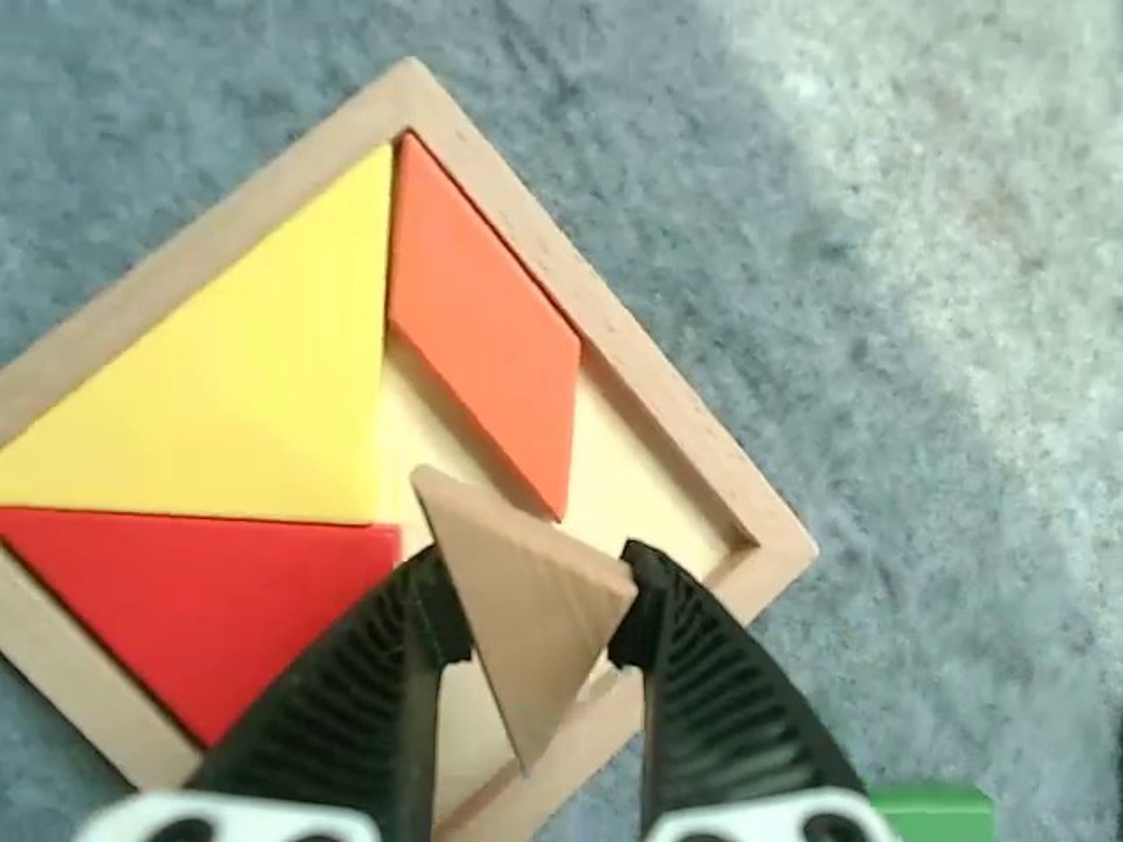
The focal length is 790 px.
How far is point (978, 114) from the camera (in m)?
0.177
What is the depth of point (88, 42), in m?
0.142
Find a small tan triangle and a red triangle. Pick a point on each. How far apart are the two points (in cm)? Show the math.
Small tan triangle: pixel (544, 597), depth ≈ 10.9 cm
Red triangle: pixel (204, 604), depth ≈ 13.7 cm
Difference in the image plane ≈ 6.0 cm
Depth difference = 13.7 − 10.9 = 2.8 cm
Straight-line distance = √(difference in the image plane² + depth difference²) = √(6.0² + 2.8²) = 6.6 cm
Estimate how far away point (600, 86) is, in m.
0.161
